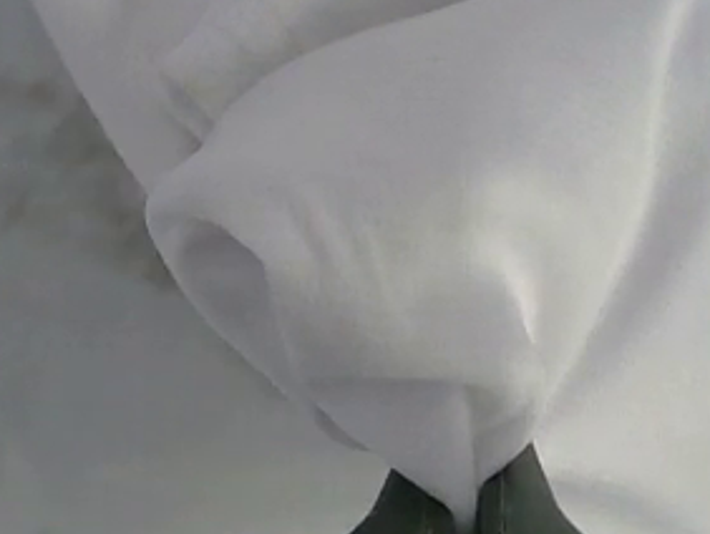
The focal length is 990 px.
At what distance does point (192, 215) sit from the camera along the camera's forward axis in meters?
0.140

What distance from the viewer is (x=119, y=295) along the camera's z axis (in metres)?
0.172

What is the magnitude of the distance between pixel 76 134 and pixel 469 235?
6.6 cm

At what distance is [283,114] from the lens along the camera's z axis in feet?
0.468

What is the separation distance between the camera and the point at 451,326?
0.131 m

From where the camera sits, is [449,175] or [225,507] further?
[225,507]

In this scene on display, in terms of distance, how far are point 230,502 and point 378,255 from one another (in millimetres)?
84

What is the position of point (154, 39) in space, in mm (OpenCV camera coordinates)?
(-30, -35, 160)

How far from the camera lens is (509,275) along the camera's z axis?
138mm

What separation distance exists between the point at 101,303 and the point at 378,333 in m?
0.061

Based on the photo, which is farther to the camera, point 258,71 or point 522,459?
point 258,71

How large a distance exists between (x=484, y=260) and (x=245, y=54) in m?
0.055

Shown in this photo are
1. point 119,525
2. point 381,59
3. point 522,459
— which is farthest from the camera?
point 119,525

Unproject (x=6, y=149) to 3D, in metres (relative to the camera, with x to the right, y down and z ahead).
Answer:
(-0.052, -0.017, 0.157)

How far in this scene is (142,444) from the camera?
7.19 inches

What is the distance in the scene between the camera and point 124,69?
0.524 feet

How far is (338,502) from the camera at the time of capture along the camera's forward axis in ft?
0.680

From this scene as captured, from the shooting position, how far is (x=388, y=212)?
133mm

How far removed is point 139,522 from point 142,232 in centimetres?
5.6

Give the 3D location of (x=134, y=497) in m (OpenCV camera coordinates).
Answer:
(-0.040, 0.042, 0.185)

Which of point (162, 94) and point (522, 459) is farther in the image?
point (162, 94)

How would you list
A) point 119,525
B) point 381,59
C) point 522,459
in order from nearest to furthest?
1. point 522,459
2. point 381,59
3. point 119,525
